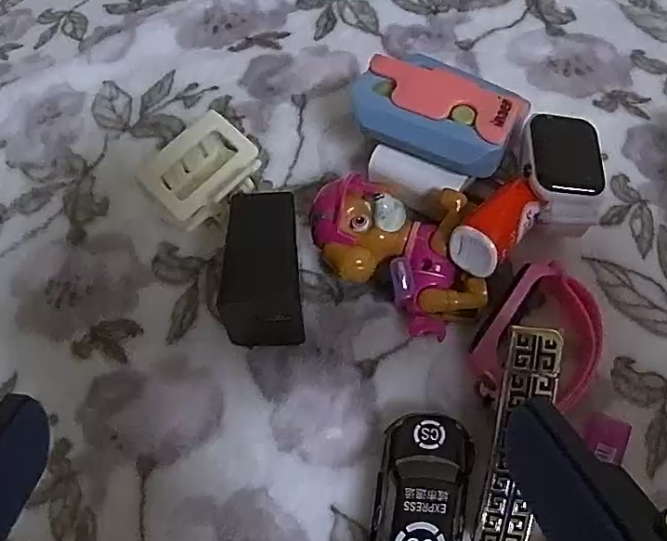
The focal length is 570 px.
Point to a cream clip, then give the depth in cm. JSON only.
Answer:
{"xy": [200, 166], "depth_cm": 25.2}

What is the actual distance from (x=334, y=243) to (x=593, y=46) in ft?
0.689

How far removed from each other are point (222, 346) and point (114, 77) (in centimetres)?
19.5

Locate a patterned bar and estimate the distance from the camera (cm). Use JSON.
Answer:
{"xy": [531, 367], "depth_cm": 19.0}

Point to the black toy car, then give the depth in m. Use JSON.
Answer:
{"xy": [418, 512], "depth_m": 0.177}

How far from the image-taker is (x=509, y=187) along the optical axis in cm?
21.9

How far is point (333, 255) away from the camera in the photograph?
22.7cm

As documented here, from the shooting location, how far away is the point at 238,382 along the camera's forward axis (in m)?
0.230

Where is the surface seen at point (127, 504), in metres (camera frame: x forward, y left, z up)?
(0.208, 0.081, -0.097)

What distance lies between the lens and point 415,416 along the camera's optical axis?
0.675ft

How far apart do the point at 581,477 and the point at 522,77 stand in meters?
0.256

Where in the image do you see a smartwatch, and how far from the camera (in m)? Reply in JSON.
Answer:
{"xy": [567, 155], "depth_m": 0.215}

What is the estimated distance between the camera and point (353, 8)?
1.067 feet

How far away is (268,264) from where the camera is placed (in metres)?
0.211

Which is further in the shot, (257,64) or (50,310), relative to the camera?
(257,64)

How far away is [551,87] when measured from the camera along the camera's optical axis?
28.7 centimetres

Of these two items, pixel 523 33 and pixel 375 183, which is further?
pixel 523 33

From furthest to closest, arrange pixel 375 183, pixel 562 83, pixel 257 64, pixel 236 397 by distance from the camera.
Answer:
pixel 257 64
pixel 562 83
pixel 375 183
pixel 236 397

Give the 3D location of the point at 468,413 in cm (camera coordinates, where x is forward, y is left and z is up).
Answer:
(21.7, -5.4, -5.6)

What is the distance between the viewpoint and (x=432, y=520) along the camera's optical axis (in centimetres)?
17.6

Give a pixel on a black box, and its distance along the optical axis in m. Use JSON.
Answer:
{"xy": [260, 266], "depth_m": 0.211}

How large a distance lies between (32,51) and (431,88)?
0.295 metres

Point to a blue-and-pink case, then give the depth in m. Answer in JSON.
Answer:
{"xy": [435, 110], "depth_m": 0.228}
